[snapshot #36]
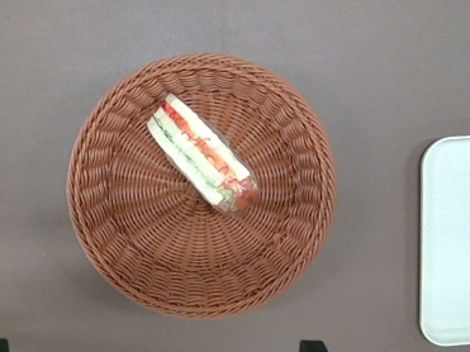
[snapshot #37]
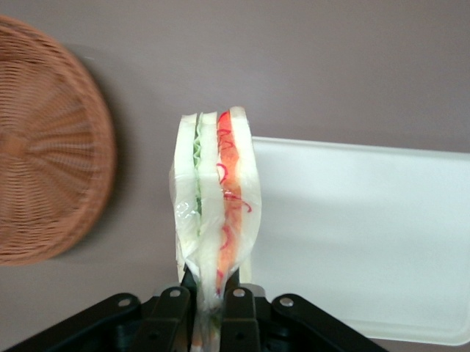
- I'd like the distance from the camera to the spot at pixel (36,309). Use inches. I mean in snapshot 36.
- I'd say 23.3 in.
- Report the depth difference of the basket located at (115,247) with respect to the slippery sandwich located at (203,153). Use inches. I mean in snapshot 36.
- It's 3.1 in deeper.
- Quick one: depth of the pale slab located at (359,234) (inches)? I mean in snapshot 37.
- The camera is 15.1 in from the pale slab located at (359,234).
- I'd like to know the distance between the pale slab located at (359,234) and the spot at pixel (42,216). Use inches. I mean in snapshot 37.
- That's roughly 17.0 in.
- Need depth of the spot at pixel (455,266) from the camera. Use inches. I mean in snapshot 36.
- I'd say 24.9 in.
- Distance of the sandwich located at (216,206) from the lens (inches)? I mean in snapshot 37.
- 5.6 in or so.
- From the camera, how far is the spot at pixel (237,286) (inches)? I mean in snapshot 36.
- Approximately 22.7 in.
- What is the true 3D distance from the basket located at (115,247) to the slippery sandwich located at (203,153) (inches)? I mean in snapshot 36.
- About 6.7 in, straight-line.
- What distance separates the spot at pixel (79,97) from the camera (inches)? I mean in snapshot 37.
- 14.2 in, roughly.
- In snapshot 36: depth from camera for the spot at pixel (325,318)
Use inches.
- Roughly 24.7 in.
